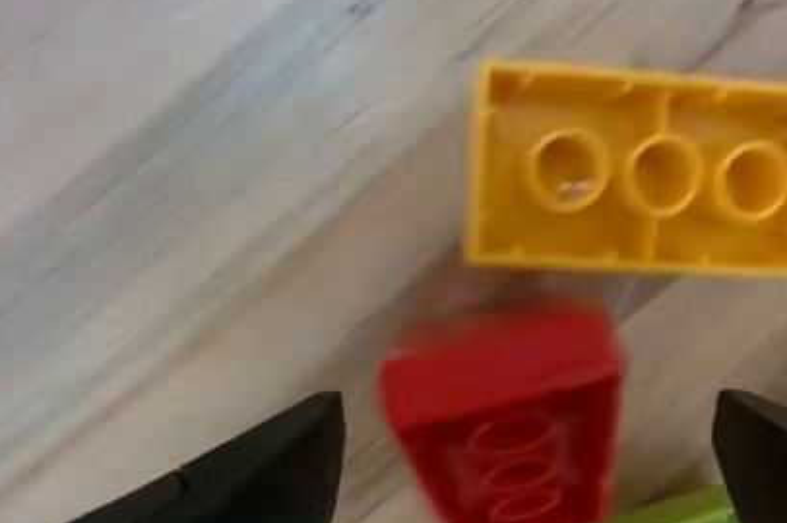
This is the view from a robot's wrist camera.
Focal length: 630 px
Counting sideways only, which of the small red plastic brick @ (x=504, y=429) or the yellow brick @ (x=663, y=167) sits farther from the left side of the frame?
Answer:
the yellow brick
Want the yellow brick @ (x=663, y=167) closer to the image centre? Push it from which side, right or left?
Answer:
right
If you convert top-origin pixel y to y-up coordinates using y' = height - y, which has the smaller y', the yellow brick @ (x=663, y=167) or the small red plastic brick @ (x=504, y=429)?
Answer:
the small red plastic brick
